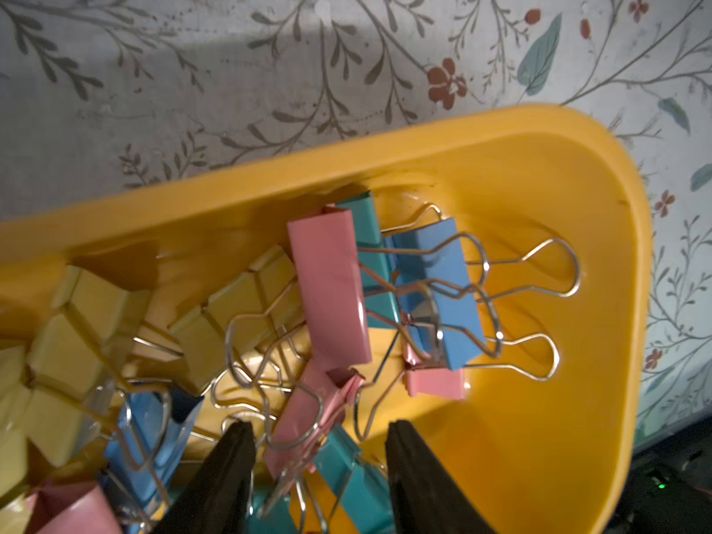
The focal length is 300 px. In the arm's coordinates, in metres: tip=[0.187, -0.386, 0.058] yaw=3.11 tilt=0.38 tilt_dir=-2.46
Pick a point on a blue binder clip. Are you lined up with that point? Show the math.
Blue binder clip: at (134, 488)
Going straight down, the gripper lands at: (290, 368)
Gap right in the image: about -0.060 m
Gap up in the image: about -0.025 m
Image right, in the arm's axes = (cos(yaw), sin(yaw)) = (cos(3.11), sin(3.11)) = (-1.000, 0.032)
Image up, in the arm's axes = (-sin(yaw), cos(yaw)) = (-0.032, -1.000)
Move = gap right * image right + gap up * image up = -0.060 * (-1.000, 0.032) + (-0.025) * (-0.032, -1.000) = (0.061, 0.023) m
Goal = tip + move = (0.187, -0.386) + (0.061, 0.023) = (0.248, -0.363) m
Length of the move = sqrt(0.061^2 + 0.023^2) = 0.065 m
Lined up (within 0.02 m)? 0.065 >= 0.02, so no
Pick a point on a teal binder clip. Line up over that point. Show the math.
Teal binder clip: at (362, 203)
Going straight down, the gripper lands at: (290, 368)
Gap right in the image: about 0.023 m
Gap up in the image: about 0.067 m
Image right, in the arm's axes = (cos(yaw), sin(yaw)) = (cos(3.11), sin(3.11)) = (-1.000, 0.032)
Image up, in the arm's axes = (-sin(yaw), cos(yaw)) = (-0.032, -1.000)
Move = gap right * image right + gap up * image up = 0.023 * (-1.000, 0.032) + 0.067 * (-0.032, -1.000) = (-0.025, -0.066) m
Goal = tip + move = (0.187, -0.386) + (-0.025, -0.066) = (0.162, -0.452) m
Length of the move = sqrt((-0.025)^2 + (-0.066)^2) = 0.071 m
Lined up to begin with (within 0.02 m)? 0.071 >= 0.02, so no
